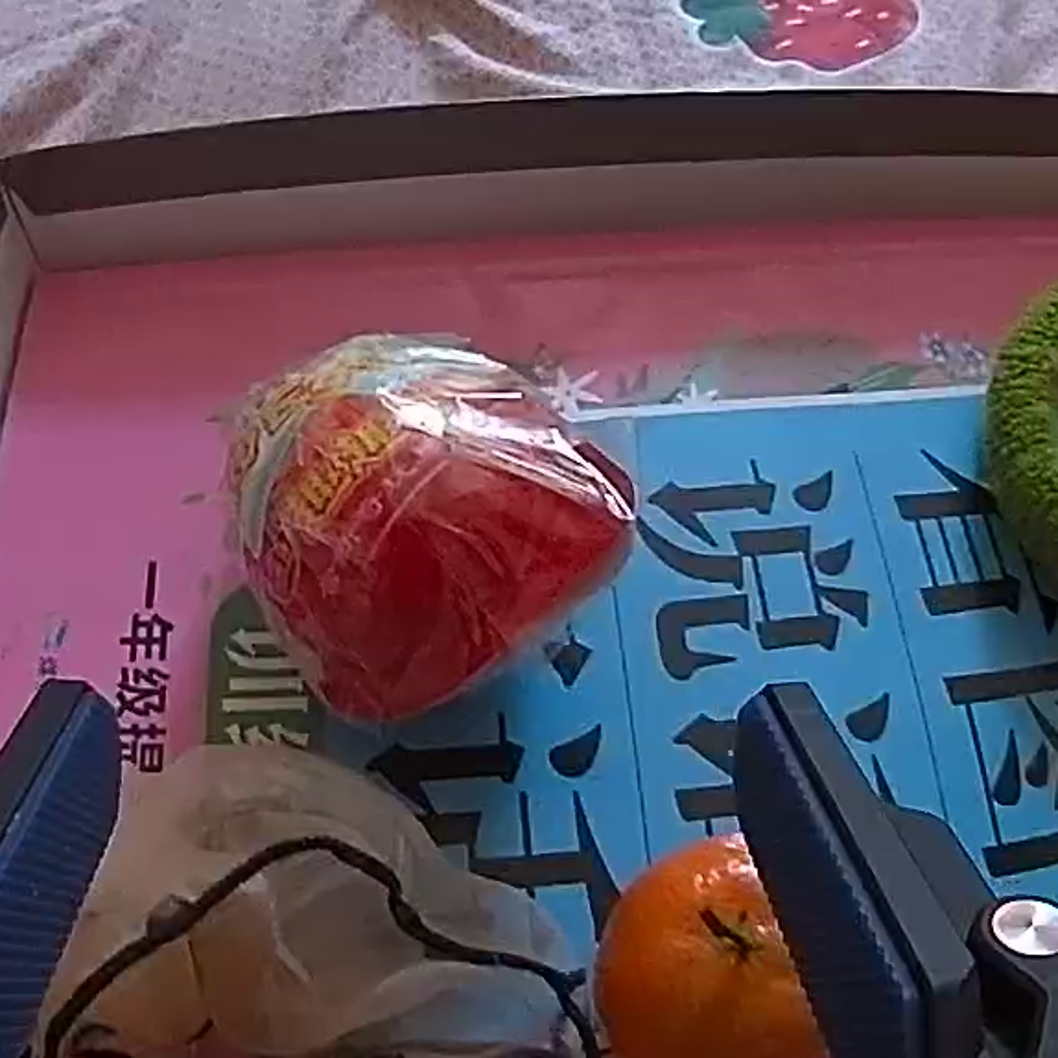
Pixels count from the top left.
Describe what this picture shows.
A gripper with dark blue ribbed jaws reaches over a shallow box holding a red item in clear plastic wrap, an orange citrus fruit, a pale drawstring pouch and a fuzzy green object, on a pink and blue surface printed with Chinese characters.
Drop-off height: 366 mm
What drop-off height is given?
366 mm
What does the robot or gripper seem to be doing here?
Picking up items from a box
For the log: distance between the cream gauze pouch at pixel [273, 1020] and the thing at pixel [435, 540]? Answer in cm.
about 6.7 centimetres
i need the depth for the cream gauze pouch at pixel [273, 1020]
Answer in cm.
about 13.1 centimetres
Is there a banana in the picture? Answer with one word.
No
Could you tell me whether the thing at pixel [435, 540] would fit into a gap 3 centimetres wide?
no
